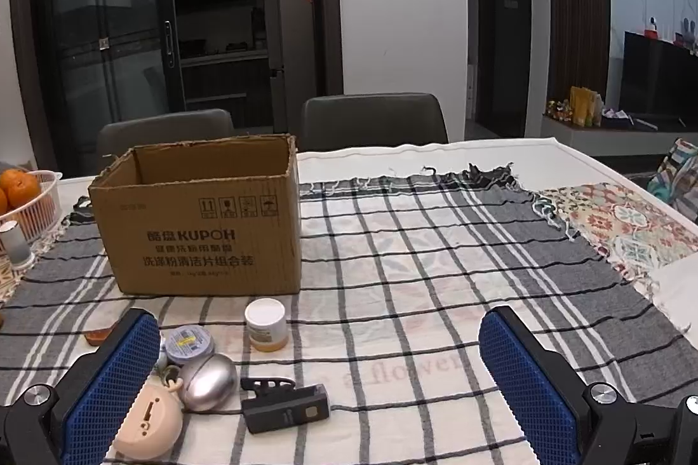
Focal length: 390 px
Is the brown cardboard box at (189, 218) or the small white cylinder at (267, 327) wider in reality?
the brown cardboard box
camera fixed. does the brown cardboard box at (189, 218) move left or right to get centred horizontally?
right
Image-space vertical direction of the brown cardboard box at (189, 218) relative to the small white cylinder: up or down?
up
